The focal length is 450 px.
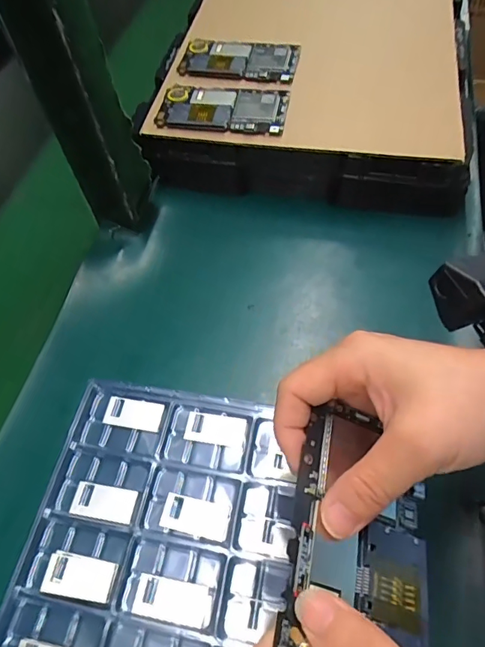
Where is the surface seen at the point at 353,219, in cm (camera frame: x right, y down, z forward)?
(11.1, -10.4, 45.1)

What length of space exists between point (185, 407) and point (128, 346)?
0.266 ft

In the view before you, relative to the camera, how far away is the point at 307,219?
0.446 meters

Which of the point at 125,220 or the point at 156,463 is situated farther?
the point at 125,220

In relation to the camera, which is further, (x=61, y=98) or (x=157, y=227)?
(x=157, y=227)

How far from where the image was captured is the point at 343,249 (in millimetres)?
429

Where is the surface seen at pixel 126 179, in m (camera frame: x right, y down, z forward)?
(-0.099, -0.123, 0.383)

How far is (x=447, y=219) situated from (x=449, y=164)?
0.192 ft

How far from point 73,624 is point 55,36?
0.362 m

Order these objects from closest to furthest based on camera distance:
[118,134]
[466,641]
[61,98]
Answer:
[466,641] < [61,98] < [118,134]

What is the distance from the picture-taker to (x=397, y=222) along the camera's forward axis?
1.467 ft

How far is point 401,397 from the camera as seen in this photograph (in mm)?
191

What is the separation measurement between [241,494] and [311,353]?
0.126 meters

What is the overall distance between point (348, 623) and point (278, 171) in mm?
376

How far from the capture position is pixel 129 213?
0.410 metres

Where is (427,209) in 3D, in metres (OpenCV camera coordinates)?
(0.181, -0.111, 0.442)

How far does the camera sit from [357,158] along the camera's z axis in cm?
41.0

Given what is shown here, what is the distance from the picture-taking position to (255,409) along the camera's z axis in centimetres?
33.7

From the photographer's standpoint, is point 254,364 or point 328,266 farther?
point 328,266

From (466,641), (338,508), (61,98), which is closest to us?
(338,508)

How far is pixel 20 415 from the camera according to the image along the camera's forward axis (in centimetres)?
34.9

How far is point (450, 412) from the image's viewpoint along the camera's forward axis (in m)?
0.181

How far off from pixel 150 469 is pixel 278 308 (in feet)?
0.555
